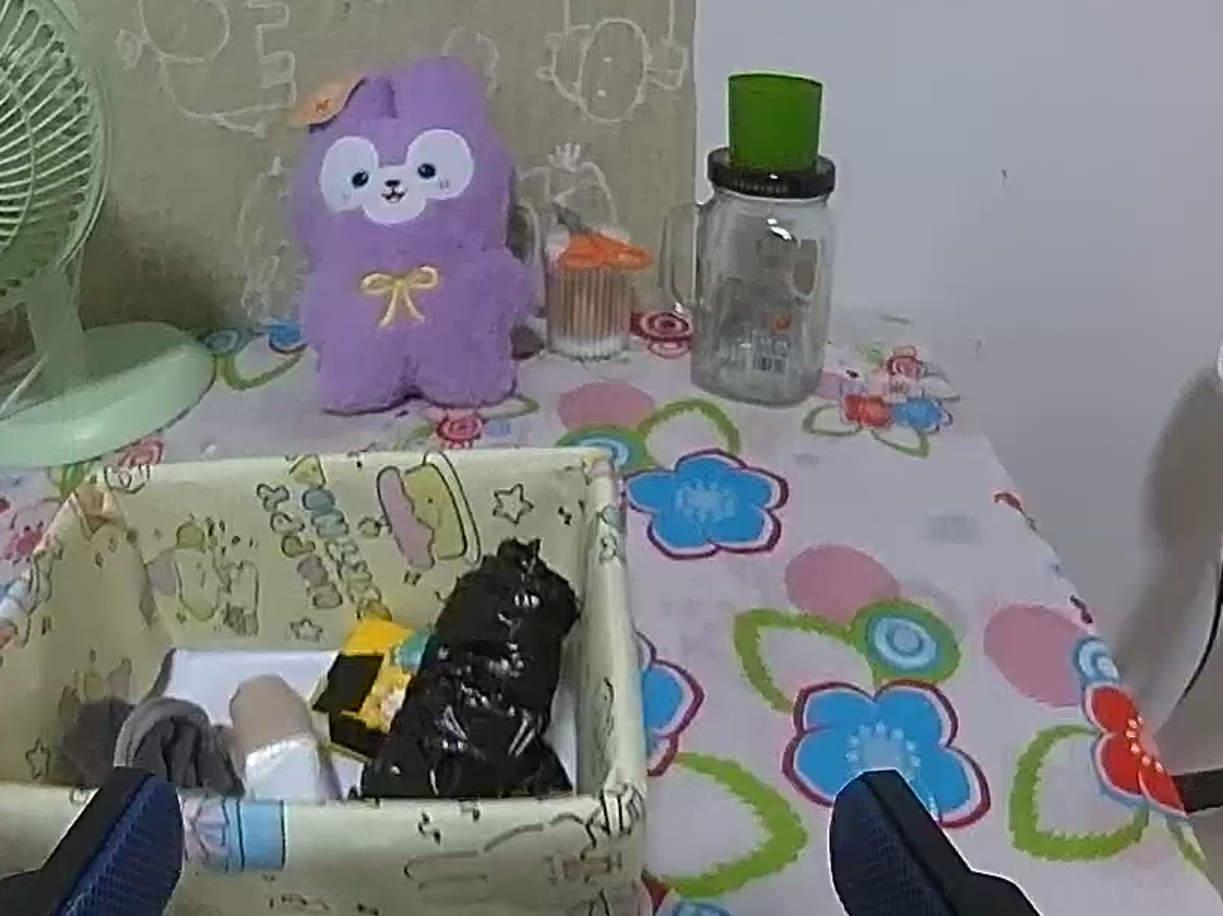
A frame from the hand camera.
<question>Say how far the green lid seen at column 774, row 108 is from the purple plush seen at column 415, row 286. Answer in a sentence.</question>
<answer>distance from the green lid seen at column 774, row 108 to the purple plush seen at column 415, row 286 is roughly 8.6 inches</answer>
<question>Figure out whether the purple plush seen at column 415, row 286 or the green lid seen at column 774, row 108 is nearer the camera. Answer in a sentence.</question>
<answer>For the green lid seen at column 774, row 108 versus the purple plush seen at column 415, row 286, closer to the camera is the green lid.</answer>
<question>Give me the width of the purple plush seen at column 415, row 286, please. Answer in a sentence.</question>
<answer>Edge to edge, the purple plush seen at column 415, row 286 spans 4.7 inches.</answer>
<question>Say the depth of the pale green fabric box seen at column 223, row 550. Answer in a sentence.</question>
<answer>By my estimate, the pale green fabric box seen at column 223, row 550 is 13.1 inches from the camera.</answer>
